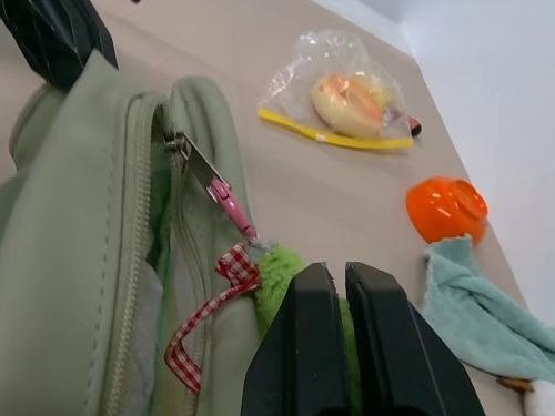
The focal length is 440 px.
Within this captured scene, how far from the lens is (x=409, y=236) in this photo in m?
0.480

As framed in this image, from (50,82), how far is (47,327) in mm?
113

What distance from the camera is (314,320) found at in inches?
2.70

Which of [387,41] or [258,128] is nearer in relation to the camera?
[258,128]

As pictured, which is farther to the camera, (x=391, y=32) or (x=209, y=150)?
(x=391, y=32)

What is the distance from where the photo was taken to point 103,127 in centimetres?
11.4

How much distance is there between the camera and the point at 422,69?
77.7cm

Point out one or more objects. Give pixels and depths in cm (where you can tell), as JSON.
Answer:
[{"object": "pink clasp", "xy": [225, 200], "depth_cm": 12.8}, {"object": "green plush keychain", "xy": [278, 287]}]

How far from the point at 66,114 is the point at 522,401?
0.469 metres

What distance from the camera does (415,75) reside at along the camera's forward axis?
768 millimetres

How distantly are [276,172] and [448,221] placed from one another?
0.212 meters

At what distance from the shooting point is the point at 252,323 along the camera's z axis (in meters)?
0.110

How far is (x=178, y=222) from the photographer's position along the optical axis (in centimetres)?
13.7

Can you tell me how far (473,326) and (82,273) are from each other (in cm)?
42.5

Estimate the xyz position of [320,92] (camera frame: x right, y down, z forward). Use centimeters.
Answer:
(4.8, -12.7, 49.0)

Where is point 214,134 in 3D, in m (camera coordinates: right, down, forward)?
(-0.022, -0.025, 0.154)

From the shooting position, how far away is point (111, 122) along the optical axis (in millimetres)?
116
